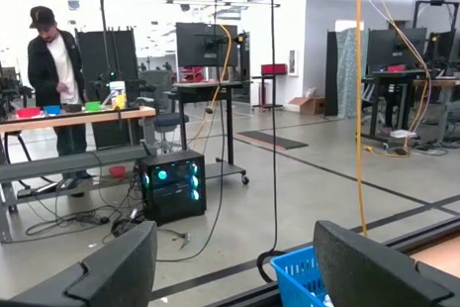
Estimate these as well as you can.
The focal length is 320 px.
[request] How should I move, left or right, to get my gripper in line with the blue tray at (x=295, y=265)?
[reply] Right
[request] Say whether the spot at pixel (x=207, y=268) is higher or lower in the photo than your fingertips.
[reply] Lower
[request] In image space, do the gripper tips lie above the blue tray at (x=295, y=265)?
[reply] Yes
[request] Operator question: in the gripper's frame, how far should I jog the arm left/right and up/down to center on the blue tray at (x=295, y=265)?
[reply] Right 8.6 cm; down 15.0 cm
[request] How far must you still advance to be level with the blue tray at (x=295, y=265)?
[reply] 18.9 cm
